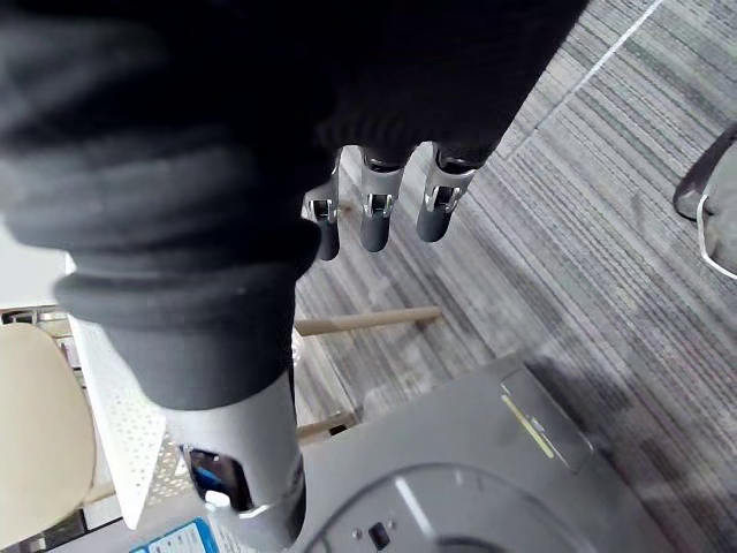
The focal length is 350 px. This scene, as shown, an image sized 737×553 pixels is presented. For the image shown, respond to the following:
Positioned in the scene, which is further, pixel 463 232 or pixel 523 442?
pixel 463 232

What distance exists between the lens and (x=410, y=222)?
724 millimetres

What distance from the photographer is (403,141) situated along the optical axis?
80 mm

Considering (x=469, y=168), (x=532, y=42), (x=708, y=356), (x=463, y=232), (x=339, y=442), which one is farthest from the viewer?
(x=463, y=232)

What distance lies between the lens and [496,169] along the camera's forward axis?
58.8cm

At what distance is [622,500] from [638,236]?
354 mm

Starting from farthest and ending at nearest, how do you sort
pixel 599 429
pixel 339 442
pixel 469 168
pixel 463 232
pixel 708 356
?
pixel 463 232
pixel 599 429
pixel 708 356
pixel 339 442
pixel 469 168

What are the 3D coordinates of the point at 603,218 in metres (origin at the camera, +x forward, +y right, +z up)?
(0.489, 0.347, 0.102)

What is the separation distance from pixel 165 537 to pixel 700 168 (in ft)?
2.221

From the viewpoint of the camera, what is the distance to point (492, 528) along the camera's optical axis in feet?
1.084

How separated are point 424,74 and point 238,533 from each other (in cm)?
9.9

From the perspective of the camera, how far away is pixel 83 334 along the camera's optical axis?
0.501 metres

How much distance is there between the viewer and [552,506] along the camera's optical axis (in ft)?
1.269

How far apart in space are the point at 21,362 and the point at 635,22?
1.079 metres

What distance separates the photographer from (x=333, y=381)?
96.6cm

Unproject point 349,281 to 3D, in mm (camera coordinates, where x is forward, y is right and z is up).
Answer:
(875, -22, 22)

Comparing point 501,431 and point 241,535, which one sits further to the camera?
point 501,431

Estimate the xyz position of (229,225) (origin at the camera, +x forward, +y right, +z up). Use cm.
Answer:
(4.5, -1.7, 0.8)

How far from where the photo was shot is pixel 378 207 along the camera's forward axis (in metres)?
0.172

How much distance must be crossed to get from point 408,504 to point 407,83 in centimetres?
33.3

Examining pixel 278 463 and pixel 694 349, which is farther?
pixel 694 349

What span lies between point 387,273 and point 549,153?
1.246 ft

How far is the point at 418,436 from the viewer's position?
360 mm
